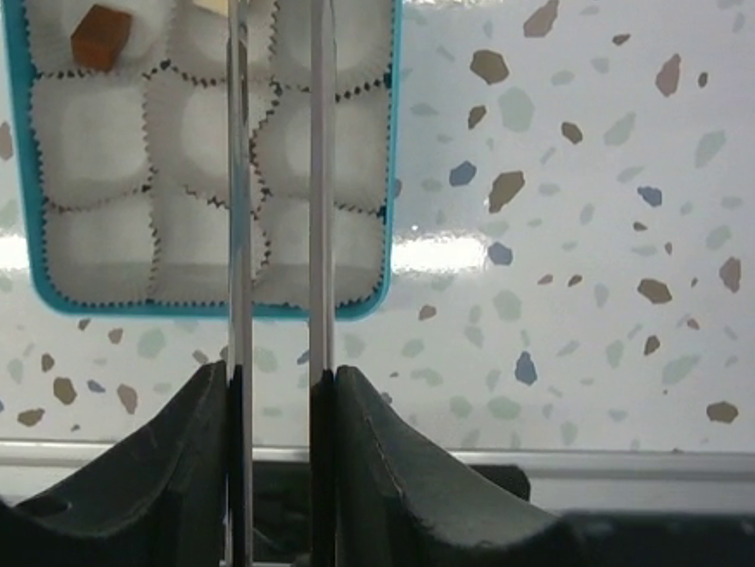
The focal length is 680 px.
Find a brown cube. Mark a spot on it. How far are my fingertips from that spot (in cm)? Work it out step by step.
Where the fingertips would meet: pixel (281, 379), depth ≈ 14.9 cm
Brown cube: pixel (99, 37), depth ≈ 33.4 cm
Forward = object depth − fingertip depth = 33.4 − 14.9 = 18.5 cm
Right of the fingertips ≈ -9.2 cm
Down from the fingertips ≈ -14.6 cm
Straight-line distance = √(forward² + right² + down²) = √(18.5² + (-9.2)² + (-14.6)²) = 25.3 cm
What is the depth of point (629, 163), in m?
0.37
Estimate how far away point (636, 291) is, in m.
0.39
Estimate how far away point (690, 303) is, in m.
0.39
